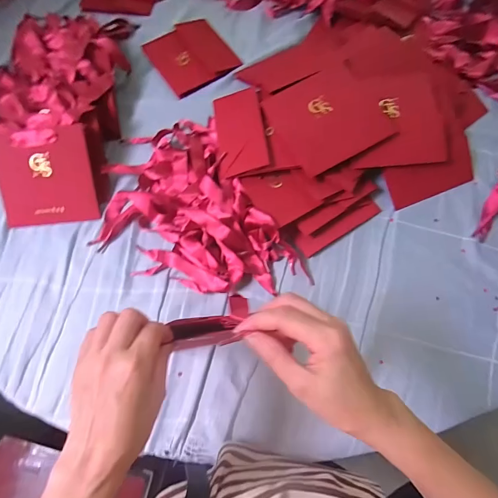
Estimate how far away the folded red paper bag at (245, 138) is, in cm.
47.8
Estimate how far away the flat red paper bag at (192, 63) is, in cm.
60.6
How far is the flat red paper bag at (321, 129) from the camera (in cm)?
47.4
